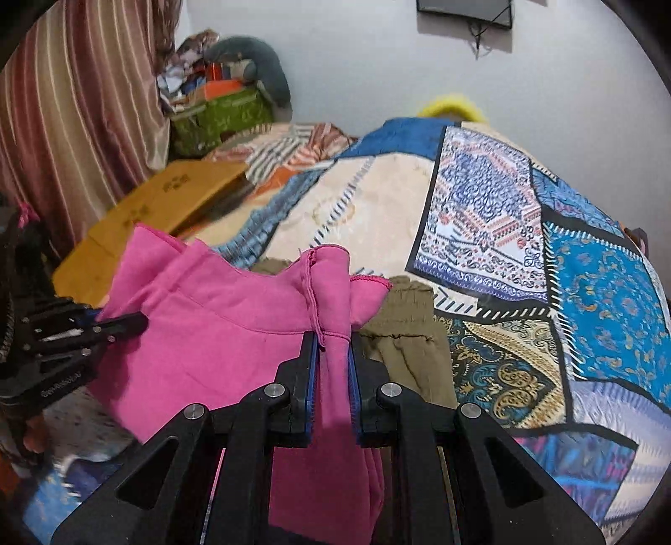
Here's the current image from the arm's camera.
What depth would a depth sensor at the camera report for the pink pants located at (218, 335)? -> 0.158 meters
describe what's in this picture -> A black gripper holds up a piece of pink clothing over a bed with a colorful patchwork cover, with an olive garment behind it, another black gripper at the left, and a striped curtain and a pile of items in the background.
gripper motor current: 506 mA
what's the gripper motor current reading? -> 506 mA
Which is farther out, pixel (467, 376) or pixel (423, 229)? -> pixel (423, 229)
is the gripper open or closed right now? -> It's partly open, with the two fingers apart and pink fabric between them.
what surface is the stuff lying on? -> a bed with a patchwork cover
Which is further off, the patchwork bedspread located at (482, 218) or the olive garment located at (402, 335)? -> the patchwork bedspread
